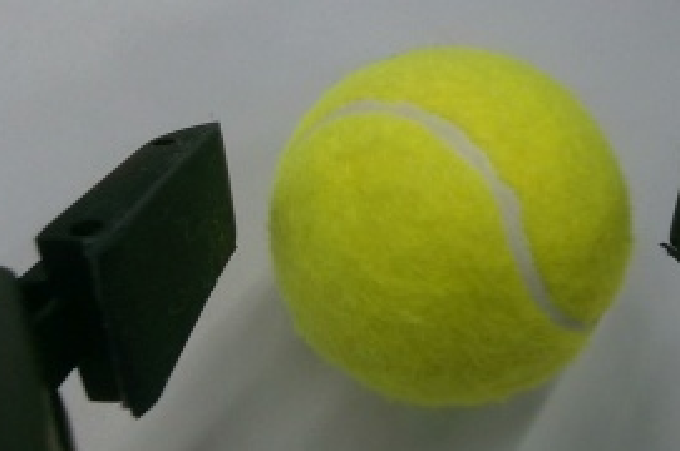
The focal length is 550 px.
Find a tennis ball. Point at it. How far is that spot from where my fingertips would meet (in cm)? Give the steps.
Where the fingertips would meet: pixel (442, 176), depth ≈ 10.8 cm
Tennis ball: pixel (450, 229), depth ≈ 7.4 cm
Forward = object depth - fingertip depth = 7.4 - 10.8 = -3.4 cm
Right of the fingertips ≈ 0.0 cm
Down from the fingertips ≈ 0.9 cm
Straight-line distance = sqrt(forward^2 + right^2 + down^2) = sqrt((-3.4)^2 + 0.0^2 + 0.9^2) = 3.5 cm
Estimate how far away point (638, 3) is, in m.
0.185
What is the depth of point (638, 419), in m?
0.126
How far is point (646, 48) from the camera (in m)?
0.177
